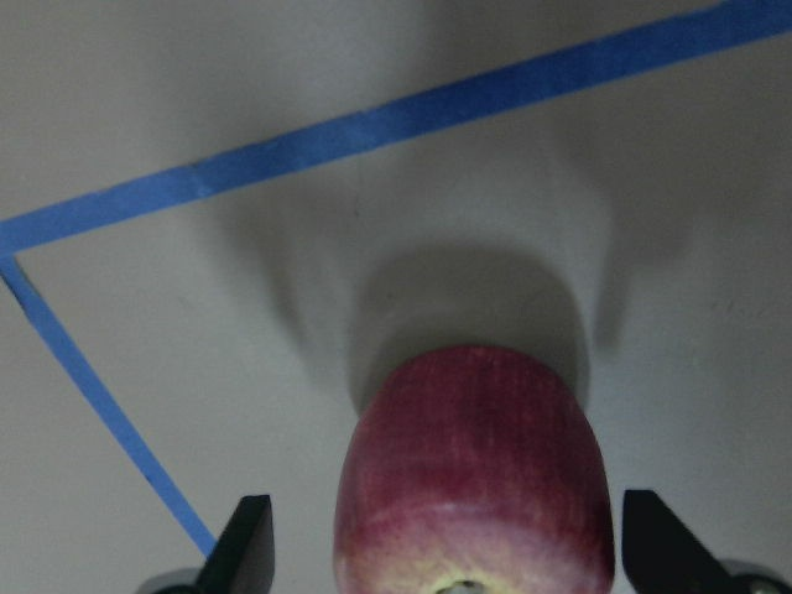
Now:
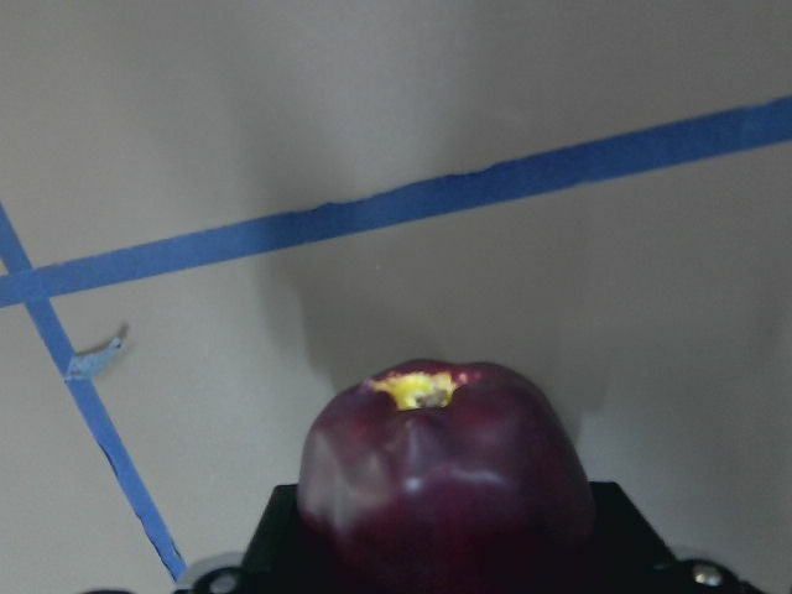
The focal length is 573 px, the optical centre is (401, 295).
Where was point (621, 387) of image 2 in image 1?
out of view
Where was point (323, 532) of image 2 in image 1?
moved
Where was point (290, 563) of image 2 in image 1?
on the gripper
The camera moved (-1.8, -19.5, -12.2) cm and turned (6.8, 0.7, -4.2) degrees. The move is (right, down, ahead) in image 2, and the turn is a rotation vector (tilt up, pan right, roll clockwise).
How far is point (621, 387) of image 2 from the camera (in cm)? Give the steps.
In image 1: out of view, so can't triangulate
Depth ≈ 17.8 cm
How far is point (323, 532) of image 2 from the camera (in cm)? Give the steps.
In image 1: it moved, so can't triangulate
Depth ≈ 13.1 cm
